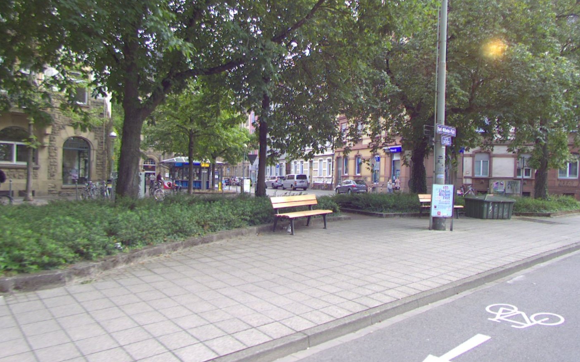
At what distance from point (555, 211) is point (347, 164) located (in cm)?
3063

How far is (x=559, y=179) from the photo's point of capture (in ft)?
116

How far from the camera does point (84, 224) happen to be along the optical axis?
6163 mm

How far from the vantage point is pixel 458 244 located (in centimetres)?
928

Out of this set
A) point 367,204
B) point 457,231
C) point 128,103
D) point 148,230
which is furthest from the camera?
point 367,204

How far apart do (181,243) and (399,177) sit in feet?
98.0

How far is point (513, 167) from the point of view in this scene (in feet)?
118

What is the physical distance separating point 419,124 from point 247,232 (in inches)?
428

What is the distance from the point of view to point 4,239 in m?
4.76

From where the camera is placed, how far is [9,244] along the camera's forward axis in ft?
15.9

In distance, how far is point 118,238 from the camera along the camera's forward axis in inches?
245

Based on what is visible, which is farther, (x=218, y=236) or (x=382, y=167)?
(x=382, y=167)

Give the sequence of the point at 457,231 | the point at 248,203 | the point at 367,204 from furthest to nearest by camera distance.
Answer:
the point at 367,204 > the point at 457,231 > the point at 248,203

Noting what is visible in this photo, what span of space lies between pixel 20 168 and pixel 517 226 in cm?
2319

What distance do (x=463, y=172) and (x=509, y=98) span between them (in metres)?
22.6

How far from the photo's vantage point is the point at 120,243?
20.5 ft

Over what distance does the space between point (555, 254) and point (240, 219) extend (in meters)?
6.86

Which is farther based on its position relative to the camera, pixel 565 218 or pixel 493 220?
pixel 565 218

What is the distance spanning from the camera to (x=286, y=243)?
8187 mm

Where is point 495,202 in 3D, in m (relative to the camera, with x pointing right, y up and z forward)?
(7.58, -0.77, 15.76)

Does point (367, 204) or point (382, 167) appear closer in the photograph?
point (367, 204)

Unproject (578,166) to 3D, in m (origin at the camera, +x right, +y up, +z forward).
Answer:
(23.55, 1.17, 35.29)

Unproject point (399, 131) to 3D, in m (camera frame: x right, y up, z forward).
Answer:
(4.72, 2.07, 18.24)
